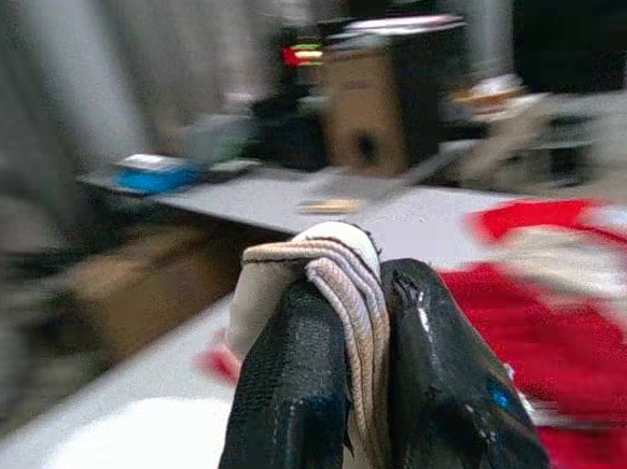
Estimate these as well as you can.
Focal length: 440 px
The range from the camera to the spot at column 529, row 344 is 42.7 centimetres.
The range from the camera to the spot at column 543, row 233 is 56.1 centimetres.
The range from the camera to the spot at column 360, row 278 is 7.4 centimetres.
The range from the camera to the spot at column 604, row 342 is 40.1 centimetres.
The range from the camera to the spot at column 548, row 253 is 53.9 centimetres.
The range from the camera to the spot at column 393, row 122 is 102.2 centimetres.
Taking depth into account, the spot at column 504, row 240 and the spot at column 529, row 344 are 33.8 centimetres apart.
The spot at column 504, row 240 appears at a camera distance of 73.2 centimetres.
